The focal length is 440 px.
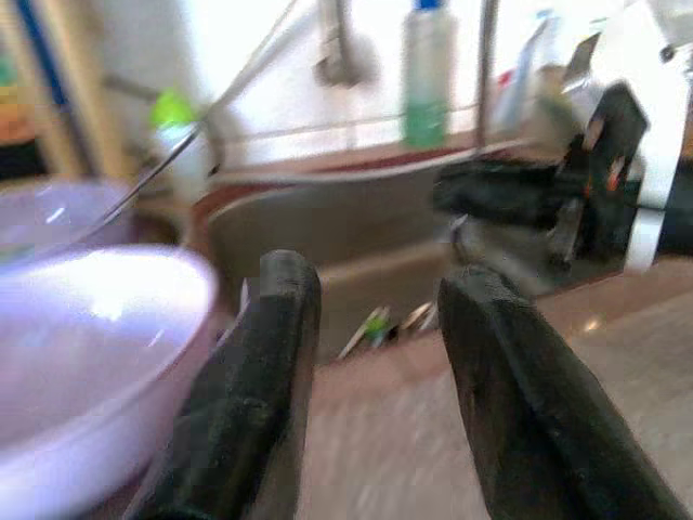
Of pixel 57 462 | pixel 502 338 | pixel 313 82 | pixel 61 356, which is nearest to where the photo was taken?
pixel 502 338

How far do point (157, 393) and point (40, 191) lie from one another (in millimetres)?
278

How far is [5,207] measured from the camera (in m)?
0.33

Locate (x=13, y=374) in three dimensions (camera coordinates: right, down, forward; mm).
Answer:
(-157, 54, 204)

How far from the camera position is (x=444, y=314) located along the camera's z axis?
0.10 meters

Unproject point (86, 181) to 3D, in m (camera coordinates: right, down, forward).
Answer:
(-0.231, -0.068, 0.380)

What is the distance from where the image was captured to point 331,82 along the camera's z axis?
1.877ft

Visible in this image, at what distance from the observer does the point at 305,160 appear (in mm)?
603

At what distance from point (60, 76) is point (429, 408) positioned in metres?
0.37

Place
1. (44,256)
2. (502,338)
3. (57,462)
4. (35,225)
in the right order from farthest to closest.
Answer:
(35,225) > (44,256) > (57,462) > (502,338)

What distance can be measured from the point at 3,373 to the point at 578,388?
24.0cm

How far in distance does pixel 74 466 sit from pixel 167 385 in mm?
35

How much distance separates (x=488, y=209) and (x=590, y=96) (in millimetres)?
73

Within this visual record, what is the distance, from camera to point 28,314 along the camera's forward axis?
0.709 feet

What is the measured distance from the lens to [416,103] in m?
0.60

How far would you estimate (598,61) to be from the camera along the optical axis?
0.17 metres

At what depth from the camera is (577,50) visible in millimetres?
178

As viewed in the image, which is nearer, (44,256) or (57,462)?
(57,462)

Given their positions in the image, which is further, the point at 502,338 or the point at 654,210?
the point at 654,210

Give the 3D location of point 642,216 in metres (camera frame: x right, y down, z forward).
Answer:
(0.127, -0.019, 0.188)

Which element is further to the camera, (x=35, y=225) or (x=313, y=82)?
(x=313, y=82)

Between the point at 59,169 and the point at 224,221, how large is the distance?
0.16m

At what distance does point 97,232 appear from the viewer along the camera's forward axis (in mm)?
280
